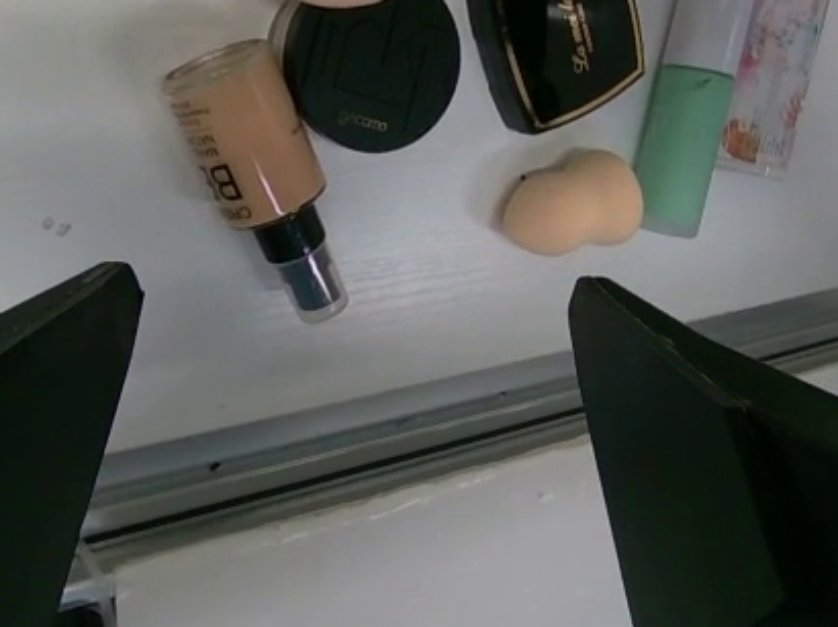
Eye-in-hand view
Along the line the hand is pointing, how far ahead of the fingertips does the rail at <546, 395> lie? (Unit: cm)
8.3
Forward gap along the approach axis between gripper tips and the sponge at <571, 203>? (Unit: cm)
11.5
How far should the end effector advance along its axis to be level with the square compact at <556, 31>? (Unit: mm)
161
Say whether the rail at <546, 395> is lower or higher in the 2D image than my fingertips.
lower
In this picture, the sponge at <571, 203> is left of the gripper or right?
right
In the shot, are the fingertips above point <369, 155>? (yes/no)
no
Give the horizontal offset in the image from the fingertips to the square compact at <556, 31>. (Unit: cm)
right: 7.1
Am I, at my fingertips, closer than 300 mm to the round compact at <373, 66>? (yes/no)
yes
